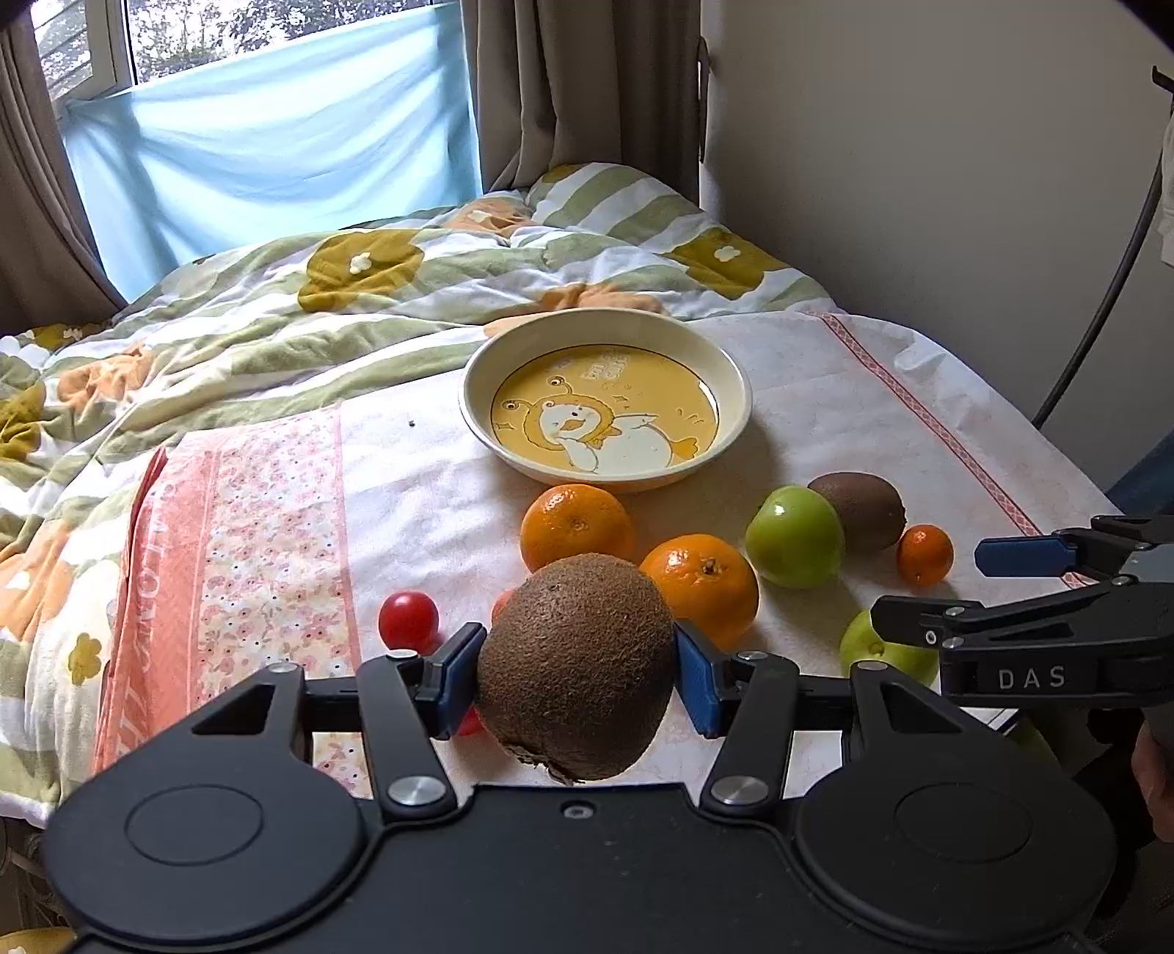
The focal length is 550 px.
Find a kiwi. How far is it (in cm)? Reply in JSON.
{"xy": [577, 664], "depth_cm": 12.3}
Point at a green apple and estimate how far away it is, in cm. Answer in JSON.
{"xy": [792, 534], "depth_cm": 27.2}
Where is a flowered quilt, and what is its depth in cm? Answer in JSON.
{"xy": [271, 332], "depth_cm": 85.5}
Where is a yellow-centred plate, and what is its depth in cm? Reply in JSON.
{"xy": [617, 398], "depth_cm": 40.2}
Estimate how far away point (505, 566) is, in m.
0.312
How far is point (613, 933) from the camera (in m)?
0.039
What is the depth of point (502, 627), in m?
0.135
